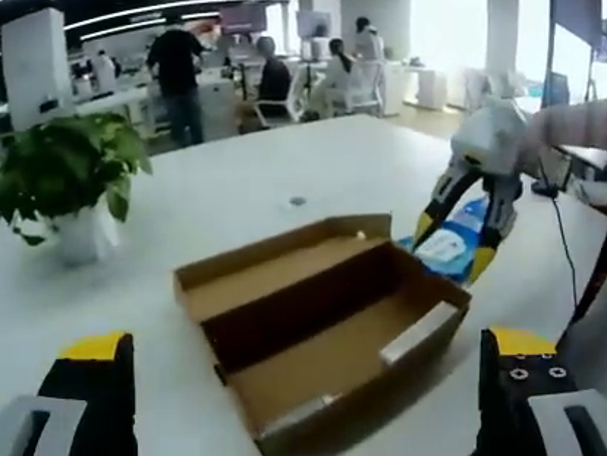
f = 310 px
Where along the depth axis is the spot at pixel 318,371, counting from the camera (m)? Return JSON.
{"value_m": 0.359}

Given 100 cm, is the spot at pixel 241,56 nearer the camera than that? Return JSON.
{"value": false}

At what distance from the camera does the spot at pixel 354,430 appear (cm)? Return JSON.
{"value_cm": 29.1}

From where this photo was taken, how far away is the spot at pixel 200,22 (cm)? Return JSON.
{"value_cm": 506.6}

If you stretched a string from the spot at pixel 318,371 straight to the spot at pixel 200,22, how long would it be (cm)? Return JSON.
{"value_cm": 674.7}

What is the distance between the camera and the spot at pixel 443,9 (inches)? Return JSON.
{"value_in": 160.4}

